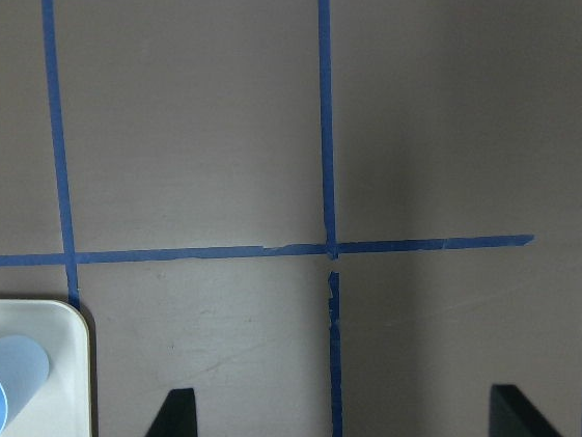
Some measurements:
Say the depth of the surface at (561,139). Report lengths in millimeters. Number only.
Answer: 429
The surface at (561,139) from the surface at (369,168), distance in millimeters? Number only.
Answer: 175
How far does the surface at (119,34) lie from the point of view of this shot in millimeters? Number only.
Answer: 426
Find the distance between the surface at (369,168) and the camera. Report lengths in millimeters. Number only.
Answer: 434
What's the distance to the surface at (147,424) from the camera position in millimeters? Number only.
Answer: 462
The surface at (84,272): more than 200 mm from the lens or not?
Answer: Yes
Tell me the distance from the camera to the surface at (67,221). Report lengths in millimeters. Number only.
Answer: 444
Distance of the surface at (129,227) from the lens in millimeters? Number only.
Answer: 443
